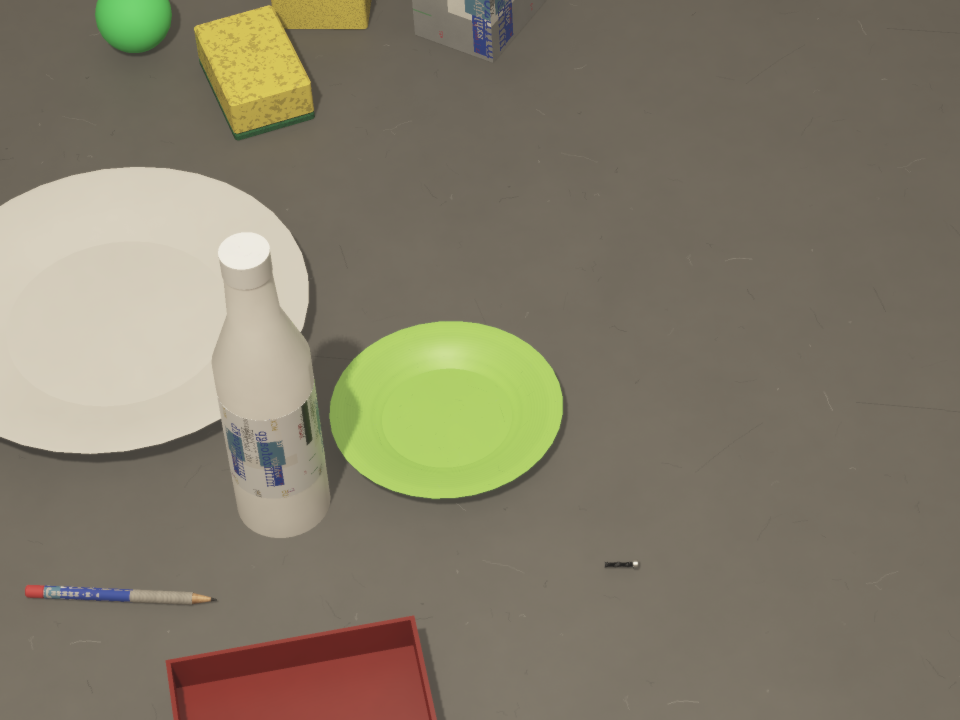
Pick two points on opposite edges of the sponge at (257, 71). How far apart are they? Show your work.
Physical size ≈ 6.7 cm
Edges: (210, 85), (298, 59)
Size in pixels = √((298 - 210)² + (85 - 59)²) = 92 px
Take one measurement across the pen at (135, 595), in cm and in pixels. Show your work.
Physical size ≈ 12.0 cm
Edges: (25, 591), (216, 599)
Size in pixels = √((216 - 25)² + (599 - 591)²) = 191 px
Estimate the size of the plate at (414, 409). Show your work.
Physical size ≈ 15.2 cm
Edges: (330, 409), (562, 409)
Size in pixels = 562 - 330 = 232 px
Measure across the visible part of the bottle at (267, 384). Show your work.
Physical size ≈ 5.9 cm
Edges: (216, 391), (313, 378)
Size in pixels = √((313 - 216)² + (391 - 378)²) = 98 px
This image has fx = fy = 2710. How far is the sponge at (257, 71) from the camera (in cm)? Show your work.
Depth = focal length × physical size / size in pixels = 2710 × 6.7 / 92 = 197.4 cm
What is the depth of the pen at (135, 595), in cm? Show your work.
Depth = focal length × physical size / size in pixels = 2710 × 12.0 / 191 = 170.3 cm
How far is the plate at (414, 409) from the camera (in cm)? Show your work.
Depth = focal length × physical size / size in pixels = 2710 × 15.2 / 232 = 177.6 cm
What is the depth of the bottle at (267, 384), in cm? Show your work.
Depth = focal length × physical size / size in pixels = 2710 × 5.9 / 98 = 163.2 cm
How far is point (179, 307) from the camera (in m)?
1.852
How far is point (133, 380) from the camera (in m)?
1.809
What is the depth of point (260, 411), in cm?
162.8
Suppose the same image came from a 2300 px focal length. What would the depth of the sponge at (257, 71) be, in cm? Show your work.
Depth = focal length × physical size / size in pixels = 2300 × 6.7 / 92 = 167.5 cm
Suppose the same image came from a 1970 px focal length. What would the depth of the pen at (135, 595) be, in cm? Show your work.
Depth = focal length × physical size / size in pixels = 1970 × 12.0 / 191 = 123.8 cm
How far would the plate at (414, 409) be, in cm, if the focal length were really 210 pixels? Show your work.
Depth = focal length × physical size / size in pixels = 210 × 15.2 / 232 = 13.8 cm
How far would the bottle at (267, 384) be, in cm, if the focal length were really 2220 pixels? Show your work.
Depth = focal length × physical size / size in pixels = 2220 × 5.9 / 98 = 133.7 cm
